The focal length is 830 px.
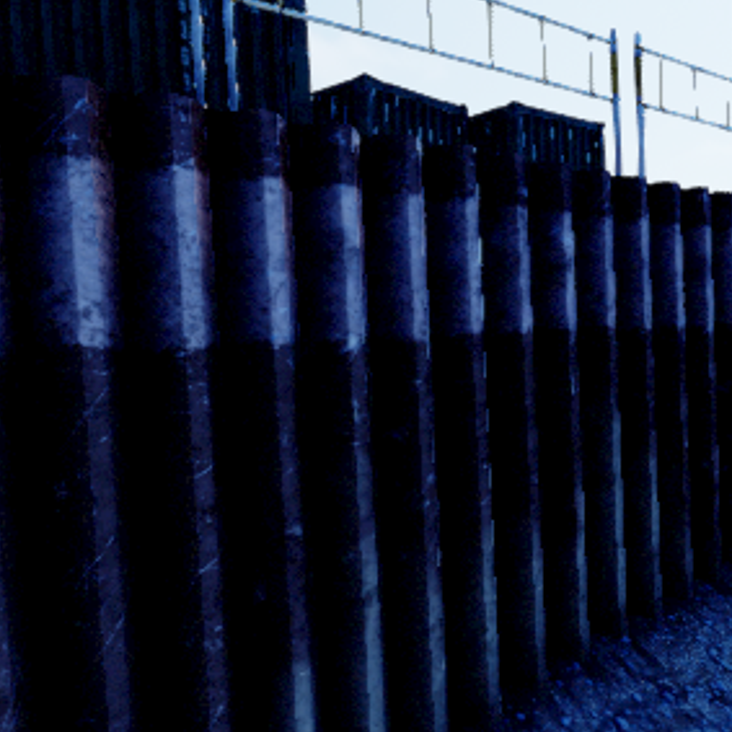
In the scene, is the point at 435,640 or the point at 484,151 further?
the point at 484,151

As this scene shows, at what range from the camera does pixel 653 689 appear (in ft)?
19.5

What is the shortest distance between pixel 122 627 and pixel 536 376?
3345 mm

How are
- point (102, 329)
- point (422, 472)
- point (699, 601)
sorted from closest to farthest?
point (102, 329), point (422, 472), point (699, 601)

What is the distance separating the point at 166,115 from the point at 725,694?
5.54 meters

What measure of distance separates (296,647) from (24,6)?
6005 mm

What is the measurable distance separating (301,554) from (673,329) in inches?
159

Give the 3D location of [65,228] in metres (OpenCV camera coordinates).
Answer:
(-1.33, -0.61, 3.89)

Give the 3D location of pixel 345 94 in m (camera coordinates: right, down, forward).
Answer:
(-0.24, -3.94, 12.28)

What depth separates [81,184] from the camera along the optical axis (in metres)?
3.91

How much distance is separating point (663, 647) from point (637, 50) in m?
5.16

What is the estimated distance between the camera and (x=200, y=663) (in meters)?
4.23

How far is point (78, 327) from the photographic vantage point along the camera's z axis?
3.89 meters

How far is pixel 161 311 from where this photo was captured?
13.8 ft

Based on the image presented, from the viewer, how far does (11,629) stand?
372 cm

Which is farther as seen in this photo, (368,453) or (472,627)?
(472,627)

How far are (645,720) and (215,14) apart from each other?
7.49 meters

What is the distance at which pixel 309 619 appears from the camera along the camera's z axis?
4.66 meters

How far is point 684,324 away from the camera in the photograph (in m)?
6.97

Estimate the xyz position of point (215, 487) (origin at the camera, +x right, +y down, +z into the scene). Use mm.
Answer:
(-745, 630, 4307)

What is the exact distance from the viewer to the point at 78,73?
768 centimetres

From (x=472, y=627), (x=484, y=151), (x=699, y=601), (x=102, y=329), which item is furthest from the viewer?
(x=484, y=151)

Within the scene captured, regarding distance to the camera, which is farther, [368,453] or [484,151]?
[484,151]
